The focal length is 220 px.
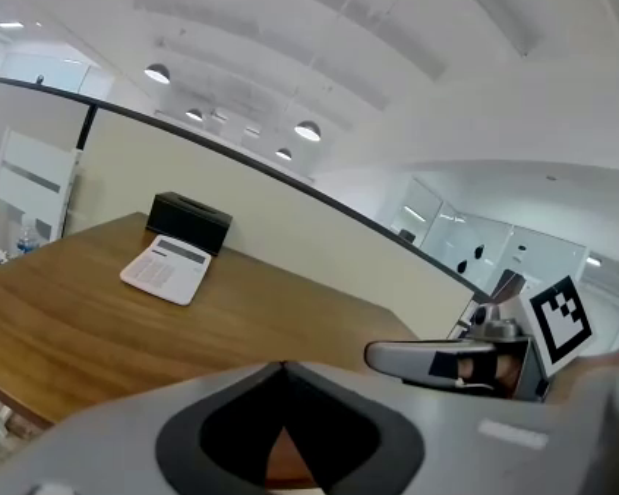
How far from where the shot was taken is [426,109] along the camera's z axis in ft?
9.938

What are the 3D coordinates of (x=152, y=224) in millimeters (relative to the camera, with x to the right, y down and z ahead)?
(-387, -60, 470)

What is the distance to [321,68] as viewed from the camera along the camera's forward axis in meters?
3.256

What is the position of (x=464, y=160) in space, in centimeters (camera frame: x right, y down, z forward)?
(213.0, -119.1, 264.4)

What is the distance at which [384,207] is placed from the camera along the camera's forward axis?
13.119ft

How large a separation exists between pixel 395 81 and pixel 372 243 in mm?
3738

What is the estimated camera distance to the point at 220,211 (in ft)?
1.986

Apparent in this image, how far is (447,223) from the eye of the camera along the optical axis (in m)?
4.259

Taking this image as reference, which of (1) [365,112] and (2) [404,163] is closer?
(2) [404,163]

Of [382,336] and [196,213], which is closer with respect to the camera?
[196,213]

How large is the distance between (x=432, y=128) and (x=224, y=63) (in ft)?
12.864

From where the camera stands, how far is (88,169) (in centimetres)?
46.7

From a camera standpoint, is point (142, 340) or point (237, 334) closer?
point (142, 340)

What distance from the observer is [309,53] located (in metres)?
2.991

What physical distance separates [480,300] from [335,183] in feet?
13.191

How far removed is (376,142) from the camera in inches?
155.12

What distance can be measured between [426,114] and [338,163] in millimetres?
2042
